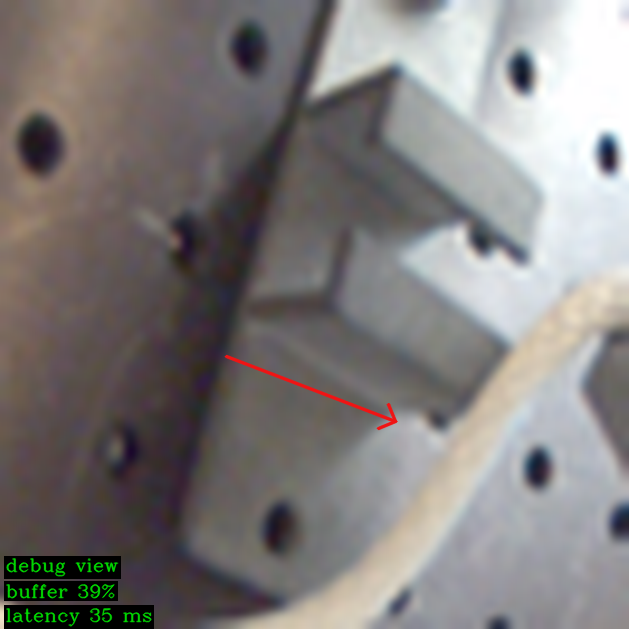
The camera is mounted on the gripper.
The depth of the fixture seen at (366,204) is 15.3 centimetres.
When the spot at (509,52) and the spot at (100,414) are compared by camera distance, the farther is the spot at (509,52).
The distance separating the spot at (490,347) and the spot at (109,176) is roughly 5.5 centimetres.
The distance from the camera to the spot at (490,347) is 13.5 centimetres.
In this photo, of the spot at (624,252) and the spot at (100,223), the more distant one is the spot at (624,252).
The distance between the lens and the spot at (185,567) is 14.1 centimetres.
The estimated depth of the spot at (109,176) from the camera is 13.7 centimetres.
